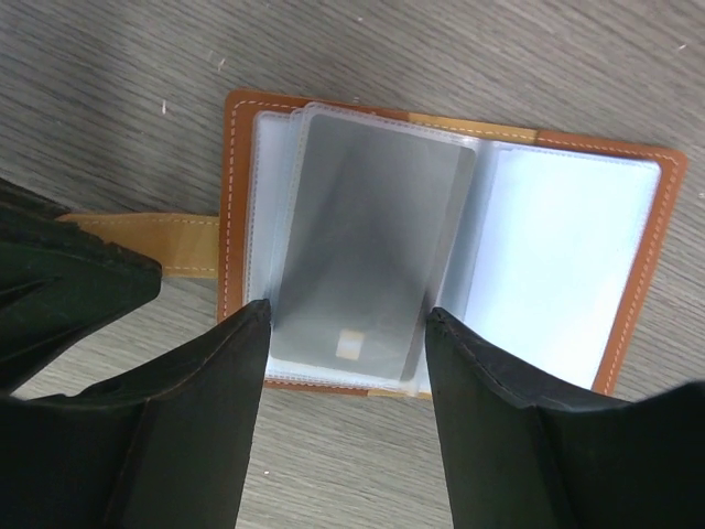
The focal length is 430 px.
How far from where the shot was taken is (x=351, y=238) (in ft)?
0.472

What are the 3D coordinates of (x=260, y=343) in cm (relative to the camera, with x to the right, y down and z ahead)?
(-2.9, 2.5, 13.5)

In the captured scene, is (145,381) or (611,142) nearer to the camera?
(145,381)

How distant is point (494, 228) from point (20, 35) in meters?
0.159

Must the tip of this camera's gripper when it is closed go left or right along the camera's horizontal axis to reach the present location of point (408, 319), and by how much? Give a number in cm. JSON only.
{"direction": "right", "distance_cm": 2.2}

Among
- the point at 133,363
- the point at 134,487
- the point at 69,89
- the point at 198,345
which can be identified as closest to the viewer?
the point at 134,487

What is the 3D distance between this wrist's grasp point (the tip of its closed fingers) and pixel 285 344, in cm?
2.4

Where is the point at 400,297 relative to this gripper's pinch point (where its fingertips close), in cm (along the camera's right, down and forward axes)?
(1.9, -0.6, 0.2)

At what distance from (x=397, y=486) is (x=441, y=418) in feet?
0.264

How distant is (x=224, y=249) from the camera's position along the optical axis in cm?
14.6

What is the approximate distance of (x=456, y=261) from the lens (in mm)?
154

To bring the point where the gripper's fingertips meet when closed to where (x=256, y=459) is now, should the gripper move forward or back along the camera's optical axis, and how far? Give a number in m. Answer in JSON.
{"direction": "forward", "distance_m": 0.025}

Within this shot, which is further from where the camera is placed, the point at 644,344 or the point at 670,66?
the point at 644,344

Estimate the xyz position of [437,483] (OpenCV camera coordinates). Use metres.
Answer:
(0.036, 0.094, 0.185)

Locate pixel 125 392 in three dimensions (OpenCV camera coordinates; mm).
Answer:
(-39, 22, 73)

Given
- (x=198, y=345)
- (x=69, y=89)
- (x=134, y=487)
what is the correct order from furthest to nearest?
(x=69, y=89) > (x=198, y=345) > (x=134, y=487)

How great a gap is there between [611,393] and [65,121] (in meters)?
0.225

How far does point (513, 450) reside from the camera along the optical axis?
0.224ft

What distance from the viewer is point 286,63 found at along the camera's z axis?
0.438ft

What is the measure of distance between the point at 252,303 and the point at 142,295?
0.111 feet

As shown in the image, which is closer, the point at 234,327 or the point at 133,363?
the point at 234,327

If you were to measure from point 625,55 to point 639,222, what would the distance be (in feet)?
0.189

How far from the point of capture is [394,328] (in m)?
0.154

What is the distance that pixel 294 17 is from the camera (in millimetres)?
130

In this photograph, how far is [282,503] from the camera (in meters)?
0.181

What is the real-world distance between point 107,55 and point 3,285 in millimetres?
76

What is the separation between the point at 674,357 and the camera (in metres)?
0.176
